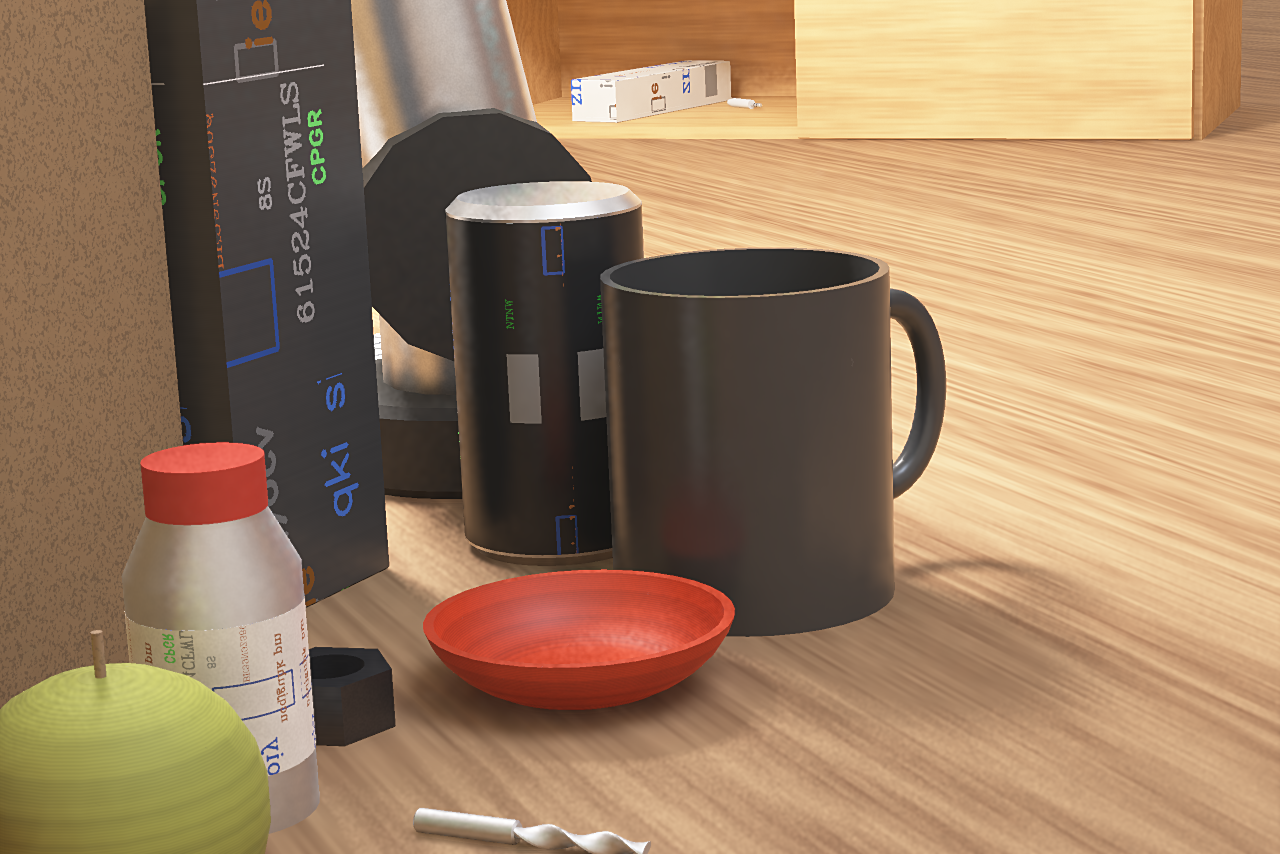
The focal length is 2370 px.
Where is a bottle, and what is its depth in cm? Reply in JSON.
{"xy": [227, 605], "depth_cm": 56.9}
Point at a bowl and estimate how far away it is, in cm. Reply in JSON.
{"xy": [579, 634], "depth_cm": 70.8}
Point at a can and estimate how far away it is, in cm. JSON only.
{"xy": [535, 363], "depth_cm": 77.8}
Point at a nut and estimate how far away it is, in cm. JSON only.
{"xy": [350, 694], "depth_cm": 64.1}
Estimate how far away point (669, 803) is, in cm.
59.4
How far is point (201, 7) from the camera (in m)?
0.69
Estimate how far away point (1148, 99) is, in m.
1.83
